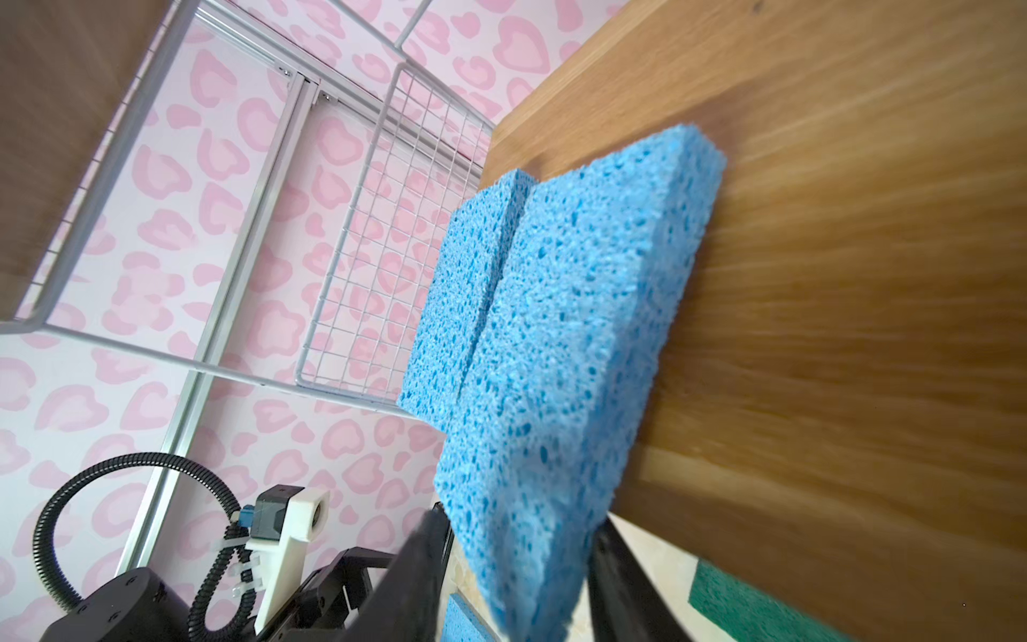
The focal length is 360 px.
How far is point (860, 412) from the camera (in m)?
0.062
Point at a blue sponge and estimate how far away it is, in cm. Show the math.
Location: (476, 244)
Edges: (416, 416), (502, 176)
Span in the image = √((502 - 416)² + (416 - 176)²) = 255 px
Real span ≈ 12.6 cm
Distance = focal length × real span / span in the image = 360 × 12.6 / 255 = 17.8 cm
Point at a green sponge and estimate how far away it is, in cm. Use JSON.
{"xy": [754, 618], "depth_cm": 24.6}
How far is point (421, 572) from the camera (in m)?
0.076
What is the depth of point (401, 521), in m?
0.725
